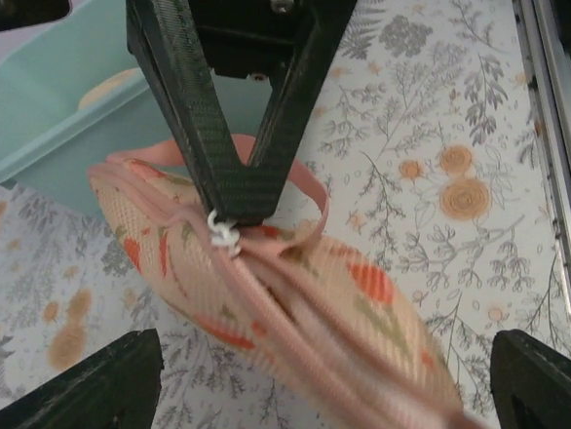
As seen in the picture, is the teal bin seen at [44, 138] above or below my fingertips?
above
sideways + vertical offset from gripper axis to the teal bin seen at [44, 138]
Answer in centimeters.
left: 22.9 centimeters / down: 2.7 centimeters
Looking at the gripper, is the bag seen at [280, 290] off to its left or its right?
left
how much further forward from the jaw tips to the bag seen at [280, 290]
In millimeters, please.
18 millimeters
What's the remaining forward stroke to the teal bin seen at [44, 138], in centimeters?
25.8 centimeters
